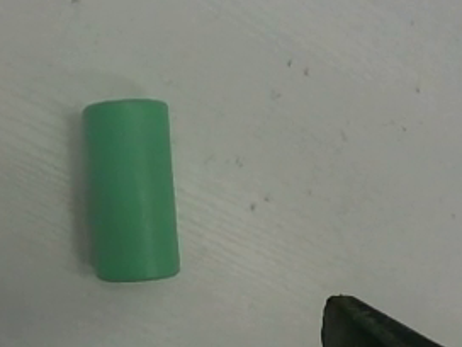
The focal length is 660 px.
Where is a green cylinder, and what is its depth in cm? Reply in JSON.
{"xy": [129, 152], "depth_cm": 21.8}
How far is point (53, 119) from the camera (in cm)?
23.6
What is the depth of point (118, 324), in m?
0.25
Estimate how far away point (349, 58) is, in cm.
26.9
